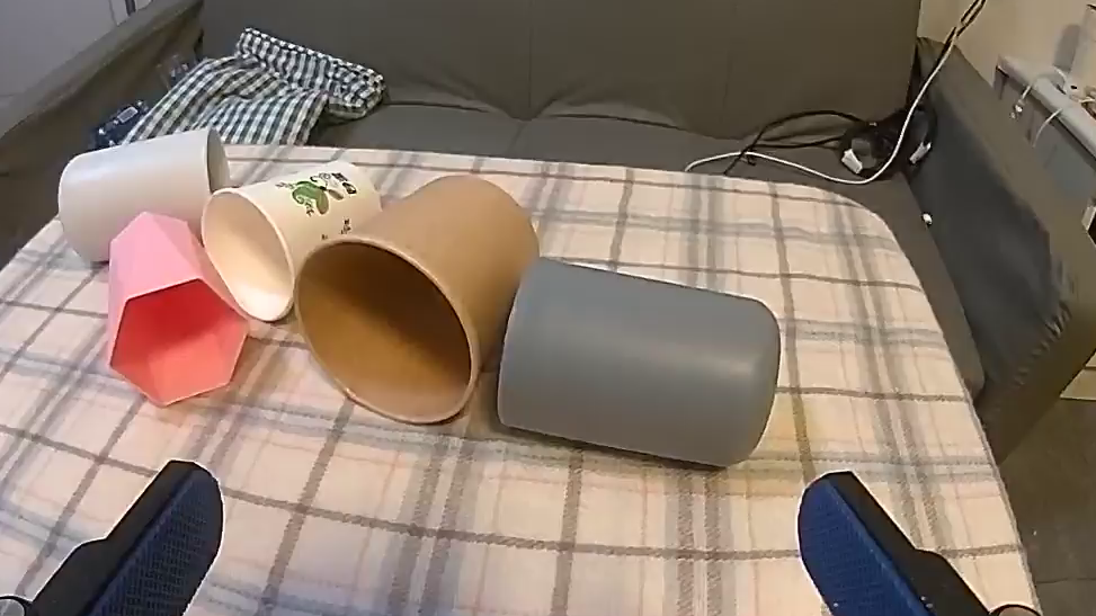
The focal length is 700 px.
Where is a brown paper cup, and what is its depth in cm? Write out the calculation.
Pixel: (403, 303)
Edge pixels: (363, 404), (453, 176)
Apparent size = sqrt((453 - 363)**2 + (404 - 176)**2) = 245 px
Physical size ~ 11.0 cm
Distance from the camera = focal length * physical size / apparent size = 700 * 11.0 / 245 = 31.4 cm
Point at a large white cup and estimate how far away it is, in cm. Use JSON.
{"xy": [166, 177], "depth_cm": 35.4}
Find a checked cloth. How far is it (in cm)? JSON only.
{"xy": [273, 80], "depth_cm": 98.0}
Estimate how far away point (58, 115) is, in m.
0.81
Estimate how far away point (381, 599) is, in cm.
22.2
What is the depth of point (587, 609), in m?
0.22
